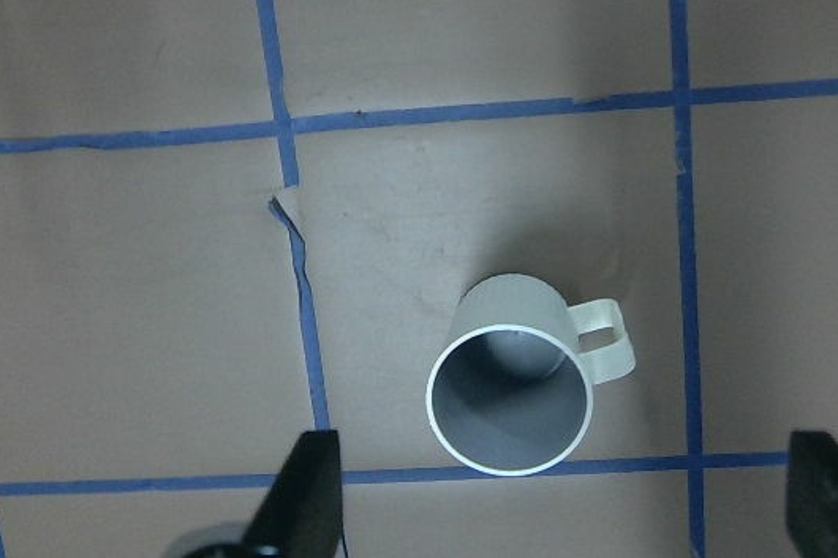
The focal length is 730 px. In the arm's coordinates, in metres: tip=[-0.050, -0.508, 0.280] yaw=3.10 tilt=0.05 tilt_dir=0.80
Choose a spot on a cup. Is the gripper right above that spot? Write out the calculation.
Cup: at (514, 378)
Spot straight below the gripper: (541, 207)
Offset right in the image ≈ -0.018 m
Offset up in the image ≈ -0.109 m
Image right, in the arm's axes = (cos(yaw), sin(yaw)) = (cos(3.10), sin(3.10)) = (-0.999, 0.042)
Image up, in the arm's axes = (-sin(yaw), cos(yaw)) = (-0.042, -0.999)
Move = offset right × image right + offset up × image up = -0.018 × (-0.999, 0.042) + (-0.109) × (-0.042, -0.999) = (0.023, 0.108) m
New position = tip + move = (-0.050, -0.508) + (0.023, 0.108) = (-0.027, -0.400) m
Distance to move = √(0.023² + 0.108²) = 0.110 m
Lined up (within 0.02 m)? 0.110 ≥ 0.02, so no
